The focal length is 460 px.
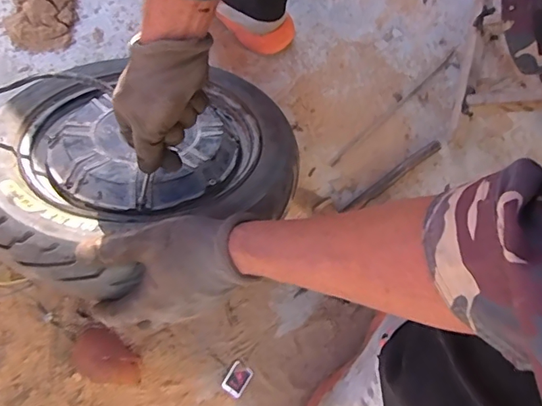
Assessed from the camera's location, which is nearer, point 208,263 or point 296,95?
point 208,263

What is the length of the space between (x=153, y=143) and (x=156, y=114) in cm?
3.6

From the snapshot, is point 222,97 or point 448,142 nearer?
point 222,97

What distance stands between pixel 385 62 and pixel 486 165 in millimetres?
228

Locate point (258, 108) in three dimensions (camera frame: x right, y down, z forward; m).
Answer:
(-0.015, -0.126, 0.594)

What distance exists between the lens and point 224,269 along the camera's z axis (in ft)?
1.313

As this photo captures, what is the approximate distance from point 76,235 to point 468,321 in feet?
1.081

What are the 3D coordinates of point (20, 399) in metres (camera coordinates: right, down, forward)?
(-0.297, 0.226, 0.610)

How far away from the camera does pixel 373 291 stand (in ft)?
1.053

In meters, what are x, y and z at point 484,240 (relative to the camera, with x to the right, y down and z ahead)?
(0.118, 0.019, 0.253)

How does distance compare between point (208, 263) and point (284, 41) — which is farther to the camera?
point (284, 41)

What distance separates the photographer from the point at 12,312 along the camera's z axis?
2.112 feet

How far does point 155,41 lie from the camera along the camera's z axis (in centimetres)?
35.7

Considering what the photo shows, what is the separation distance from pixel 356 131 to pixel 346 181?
0.269 feet

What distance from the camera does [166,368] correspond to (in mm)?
640

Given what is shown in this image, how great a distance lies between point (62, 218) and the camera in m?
0.445

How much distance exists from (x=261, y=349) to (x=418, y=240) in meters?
0.399

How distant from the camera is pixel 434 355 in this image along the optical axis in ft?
1.472

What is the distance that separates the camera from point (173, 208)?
0.494m

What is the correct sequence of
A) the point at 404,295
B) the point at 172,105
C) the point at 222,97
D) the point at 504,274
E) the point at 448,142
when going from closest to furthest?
the point at 504,274 → the point at 404,295 → the point at 172,105 → the point at 222,97 → the point at 448,142

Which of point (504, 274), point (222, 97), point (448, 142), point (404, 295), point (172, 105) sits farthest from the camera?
point (448, 142)

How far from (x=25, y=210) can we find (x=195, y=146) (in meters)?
0.181

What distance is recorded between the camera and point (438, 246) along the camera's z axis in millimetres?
283
